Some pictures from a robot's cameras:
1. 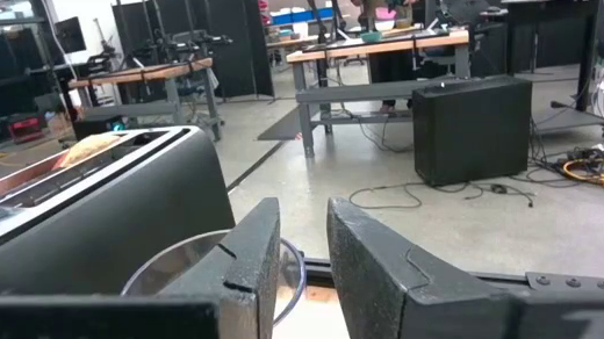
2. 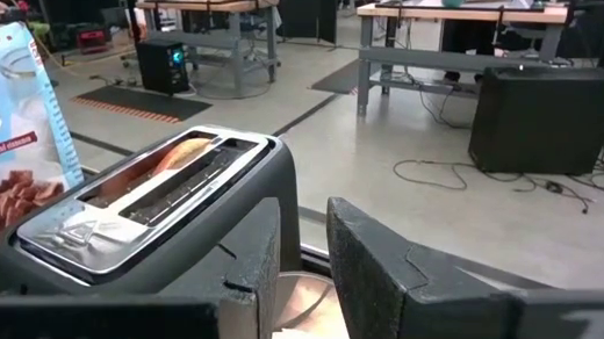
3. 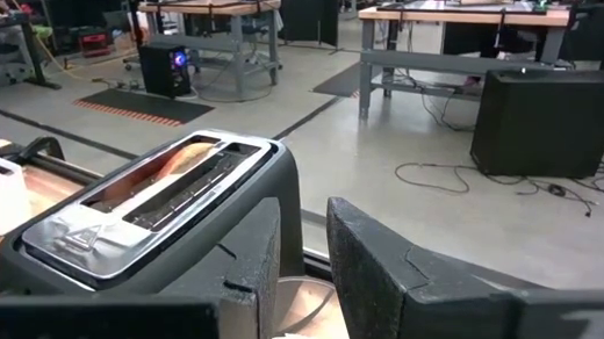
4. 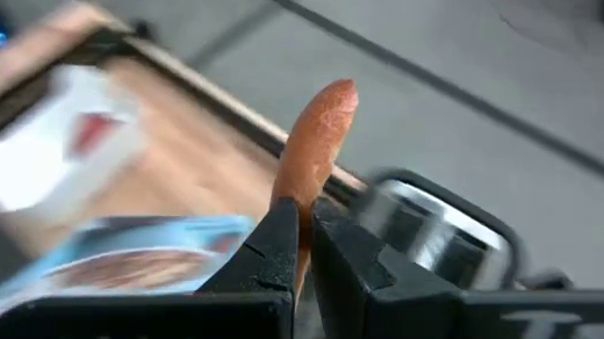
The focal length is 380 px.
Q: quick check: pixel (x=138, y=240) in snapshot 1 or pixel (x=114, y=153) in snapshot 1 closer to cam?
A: pixel (x=138, y=240) in snapshot 1
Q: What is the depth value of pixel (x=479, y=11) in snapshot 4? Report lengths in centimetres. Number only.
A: 190
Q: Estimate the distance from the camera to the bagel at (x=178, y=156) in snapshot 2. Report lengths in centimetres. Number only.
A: 33
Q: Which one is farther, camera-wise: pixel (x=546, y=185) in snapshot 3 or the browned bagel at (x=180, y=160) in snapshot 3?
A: pixel (x=546, y=185) in snapshot 3
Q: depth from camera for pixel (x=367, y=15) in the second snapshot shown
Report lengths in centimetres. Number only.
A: 255
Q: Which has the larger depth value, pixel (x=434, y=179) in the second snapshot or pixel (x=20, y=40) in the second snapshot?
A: pixel (x=434, y=179) in the second snapshot
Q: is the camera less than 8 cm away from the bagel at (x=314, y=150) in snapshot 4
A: no
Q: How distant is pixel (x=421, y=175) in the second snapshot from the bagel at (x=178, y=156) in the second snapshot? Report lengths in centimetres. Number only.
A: 203
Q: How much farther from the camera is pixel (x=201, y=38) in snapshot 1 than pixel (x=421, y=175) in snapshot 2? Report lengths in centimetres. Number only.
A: 124
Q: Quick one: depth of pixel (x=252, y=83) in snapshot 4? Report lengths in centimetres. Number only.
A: 175
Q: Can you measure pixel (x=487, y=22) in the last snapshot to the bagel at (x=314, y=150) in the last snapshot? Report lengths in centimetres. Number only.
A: 207
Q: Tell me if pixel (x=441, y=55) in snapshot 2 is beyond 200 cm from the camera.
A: yes
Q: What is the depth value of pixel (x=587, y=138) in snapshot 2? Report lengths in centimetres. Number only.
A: 203
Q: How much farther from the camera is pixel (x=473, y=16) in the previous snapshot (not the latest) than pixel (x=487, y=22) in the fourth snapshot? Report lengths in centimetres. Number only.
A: 36
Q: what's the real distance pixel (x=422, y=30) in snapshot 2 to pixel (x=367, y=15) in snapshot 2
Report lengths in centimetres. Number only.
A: 82
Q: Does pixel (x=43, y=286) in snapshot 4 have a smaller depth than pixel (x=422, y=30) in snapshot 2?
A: yes
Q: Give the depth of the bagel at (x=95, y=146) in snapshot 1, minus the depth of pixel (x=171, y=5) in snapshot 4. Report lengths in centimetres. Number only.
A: -180
